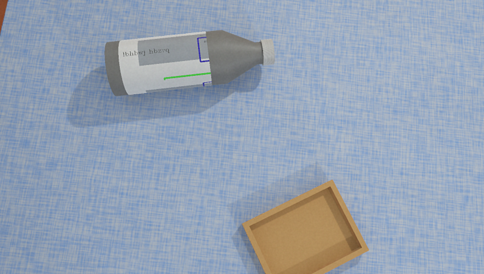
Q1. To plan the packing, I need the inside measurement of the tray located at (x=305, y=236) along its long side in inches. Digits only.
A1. 4.1

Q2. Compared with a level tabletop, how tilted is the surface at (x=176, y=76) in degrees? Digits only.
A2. 53

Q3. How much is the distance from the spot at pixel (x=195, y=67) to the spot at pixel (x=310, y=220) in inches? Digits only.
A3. 8.5

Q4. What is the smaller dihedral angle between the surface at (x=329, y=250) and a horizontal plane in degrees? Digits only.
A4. 0

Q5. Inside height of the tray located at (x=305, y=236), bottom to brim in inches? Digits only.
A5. 0.4

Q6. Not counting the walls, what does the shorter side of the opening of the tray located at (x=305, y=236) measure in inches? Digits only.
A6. 3.0

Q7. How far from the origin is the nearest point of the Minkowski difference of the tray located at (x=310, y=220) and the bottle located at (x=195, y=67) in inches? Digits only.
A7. 5.9

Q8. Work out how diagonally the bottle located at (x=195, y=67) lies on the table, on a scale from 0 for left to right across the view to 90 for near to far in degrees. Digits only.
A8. 8

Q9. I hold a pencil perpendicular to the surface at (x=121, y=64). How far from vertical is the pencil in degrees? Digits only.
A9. 15

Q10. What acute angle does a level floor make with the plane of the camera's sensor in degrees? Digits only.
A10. 12

